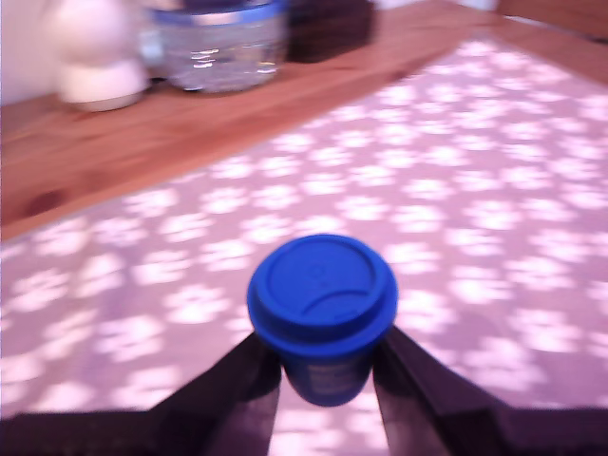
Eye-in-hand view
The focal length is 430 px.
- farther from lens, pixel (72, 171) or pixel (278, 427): Pixel (72, 171).
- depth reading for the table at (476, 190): 36 cm.
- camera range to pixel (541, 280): 28 cm.
